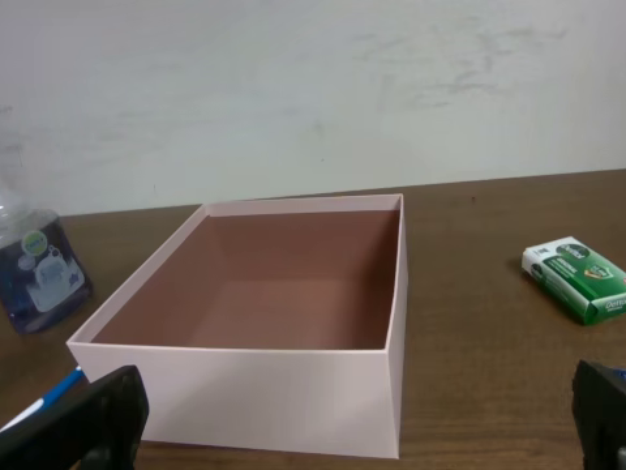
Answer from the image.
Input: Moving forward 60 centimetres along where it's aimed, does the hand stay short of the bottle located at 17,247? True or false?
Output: False.
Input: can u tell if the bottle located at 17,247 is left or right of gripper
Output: Left.
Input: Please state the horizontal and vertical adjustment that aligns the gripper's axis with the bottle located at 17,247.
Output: Left: 31.1 centimetres / down: 10.3 centimetres.
